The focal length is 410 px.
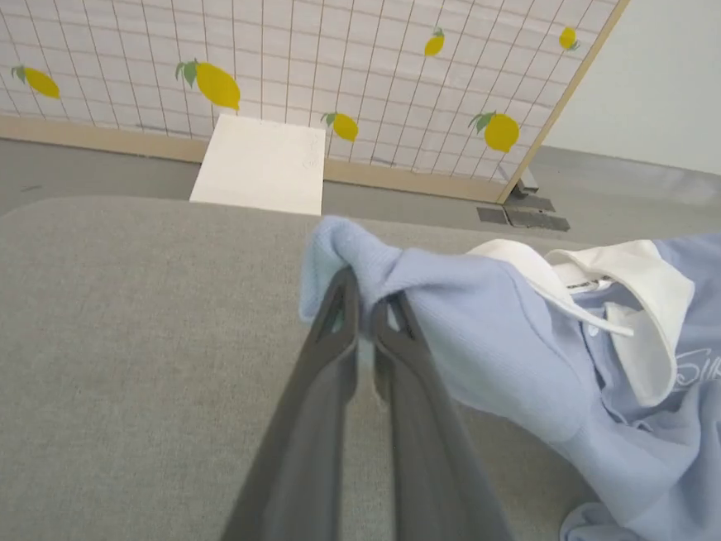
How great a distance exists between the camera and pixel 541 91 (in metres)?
0.779

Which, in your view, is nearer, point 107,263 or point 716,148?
point 107,263

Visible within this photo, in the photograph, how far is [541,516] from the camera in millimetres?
268

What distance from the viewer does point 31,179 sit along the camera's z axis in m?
0.787

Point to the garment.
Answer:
(484,342)

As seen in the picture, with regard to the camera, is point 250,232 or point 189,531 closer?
point 189,531

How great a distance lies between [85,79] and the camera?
72.0 cm

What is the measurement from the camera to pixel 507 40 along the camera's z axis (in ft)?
2.283

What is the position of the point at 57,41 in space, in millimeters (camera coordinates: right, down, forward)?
(-535, -404, 659)

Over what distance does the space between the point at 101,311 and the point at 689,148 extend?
1.446 meters

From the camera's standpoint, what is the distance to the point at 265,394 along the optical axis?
277 millimetres

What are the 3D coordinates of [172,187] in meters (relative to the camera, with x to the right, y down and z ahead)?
(-0.401, -0.179, 0.840)

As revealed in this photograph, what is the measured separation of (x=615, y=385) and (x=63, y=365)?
35.9cm

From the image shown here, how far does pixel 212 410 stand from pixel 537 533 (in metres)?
0.224

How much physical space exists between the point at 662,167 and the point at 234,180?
1221mm

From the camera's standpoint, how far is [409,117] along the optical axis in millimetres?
814

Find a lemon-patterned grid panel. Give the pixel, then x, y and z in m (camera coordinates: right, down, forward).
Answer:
(285, 44), at (-0.131, -0.400, 0.686)

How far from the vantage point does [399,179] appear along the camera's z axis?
0.948 m
